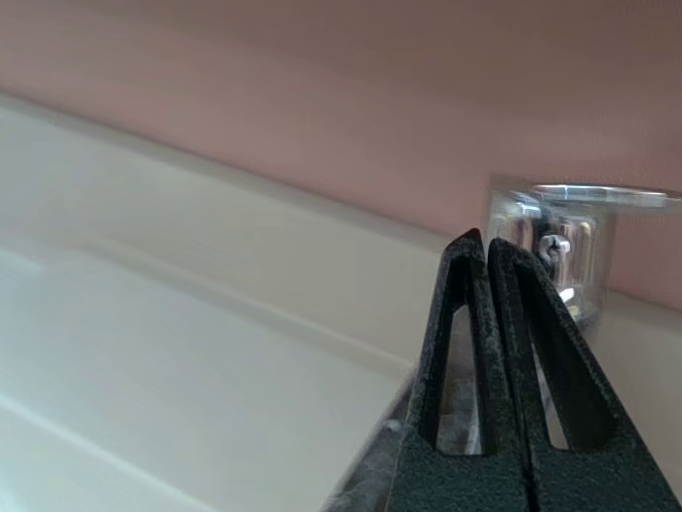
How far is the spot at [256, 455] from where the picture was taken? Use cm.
around 30.2 centimeters
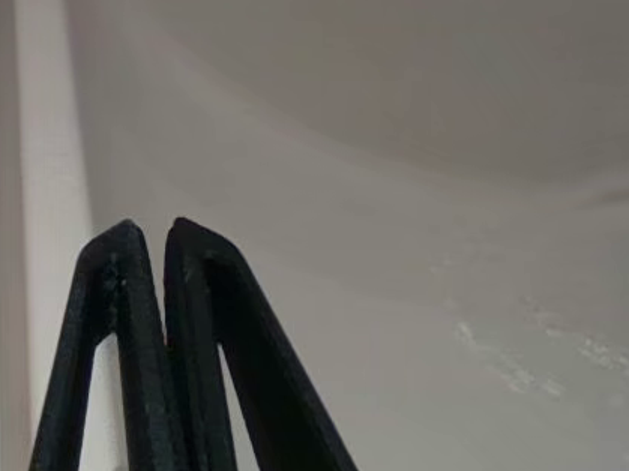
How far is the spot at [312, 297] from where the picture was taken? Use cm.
around 32.9 centimeters
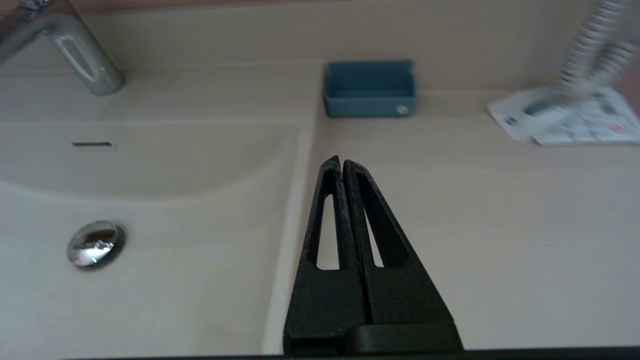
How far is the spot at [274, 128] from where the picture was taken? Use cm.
around 38.8 centimeters
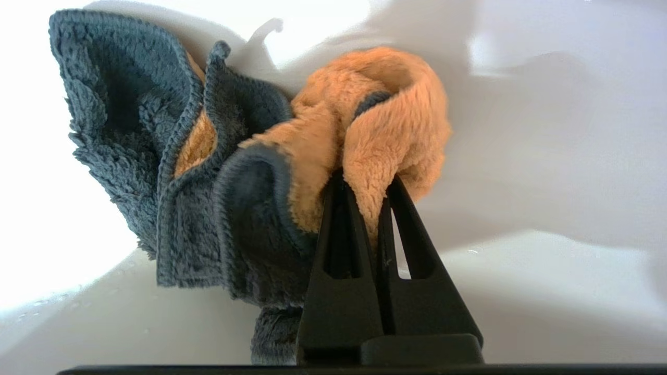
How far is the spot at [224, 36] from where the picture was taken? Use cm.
around 13.7 centimeters
